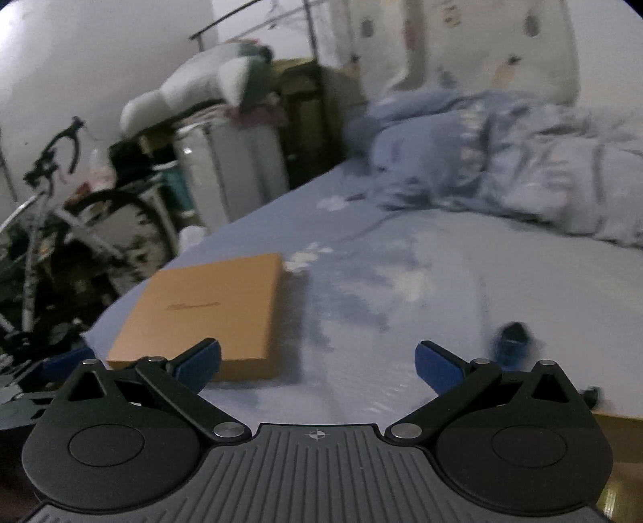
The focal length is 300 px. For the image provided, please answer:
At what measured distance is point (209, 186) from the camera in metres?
1.120

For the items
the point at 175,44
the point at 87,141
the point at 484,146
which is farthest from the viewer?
the point at 175,44

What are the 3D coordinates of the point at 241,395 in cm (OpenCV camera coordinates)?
(-10.7, 17.7, 38.8)

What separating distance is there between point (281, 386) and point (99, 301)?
1282 mm

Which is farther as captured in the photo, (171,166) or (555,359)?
(171,166)

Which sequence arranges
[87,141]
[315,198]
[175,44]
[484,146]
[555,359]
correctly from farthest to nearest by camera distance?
1. [175,44]
2. [87,141]
3. [315,198]
4. [484,146]
5. [555,359]

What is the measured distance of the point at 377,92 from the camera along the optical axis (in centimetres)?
123.1

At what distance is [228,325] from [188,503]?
42.4 cm

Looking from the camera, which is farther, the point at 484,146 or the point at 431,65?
the point at 431,65

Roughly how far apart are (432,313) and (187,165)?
1145 mm

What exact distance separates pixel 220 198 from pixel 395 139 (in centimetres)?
67.9

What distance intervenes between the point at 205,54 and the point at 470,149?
1051 mm

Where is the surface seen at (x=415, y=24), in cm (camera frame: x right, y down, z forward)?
(41.0, -103.0, 91.6)

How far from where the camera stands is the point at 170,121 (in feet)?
3.591

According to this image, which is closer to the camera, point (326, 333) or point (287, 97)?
point (326, 333)

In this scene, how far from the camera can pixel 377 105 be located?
110.1cm

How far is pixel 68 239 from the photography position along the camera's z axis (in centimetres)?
100.5

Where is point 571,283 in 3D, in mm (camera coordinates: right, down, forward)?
(486, 28, 430)

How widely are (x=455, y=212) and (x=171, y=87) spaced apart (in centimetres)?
114.8

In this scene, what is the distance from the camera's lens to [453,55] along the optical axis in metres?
0.927

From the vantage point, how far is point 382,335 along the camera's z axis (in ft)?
1.437

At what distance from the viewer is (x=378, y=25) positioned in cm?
102.0

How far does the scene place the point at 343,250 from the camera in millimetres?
641
